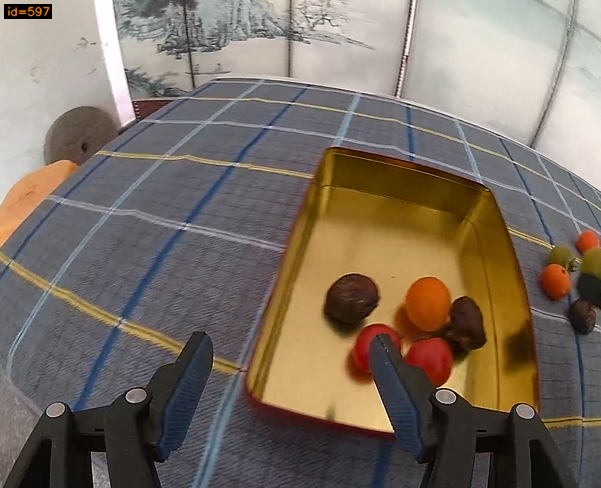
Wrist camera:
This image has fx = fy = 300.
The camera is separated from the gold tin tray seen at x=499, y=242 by 218 millimeters.
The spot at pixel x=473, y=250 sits 258 millimeters from the camera.
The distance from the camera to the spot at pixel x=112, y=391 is 152 millimeters.
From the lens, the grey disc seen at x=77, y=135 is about 1100 millimeters away.
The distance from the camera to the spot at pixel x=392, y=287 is 225 millimeters.
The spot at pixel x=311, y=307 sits 210 millimeters from the camera.
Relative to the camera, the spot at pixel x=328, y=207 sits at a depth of 283 millimeters.
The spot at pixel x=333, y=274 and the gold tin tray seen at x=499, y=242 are 153 millimeters apart.
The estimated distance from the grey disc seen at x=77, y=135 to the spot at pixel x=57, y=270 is 1375 millimeters.
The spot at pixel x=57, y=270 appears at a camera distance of 217 millimeters.
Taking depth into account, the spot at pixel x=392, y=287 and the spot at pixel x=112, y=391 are 223 millimeters apart.
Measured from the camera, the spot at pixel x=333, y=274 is 231 millimeters away.
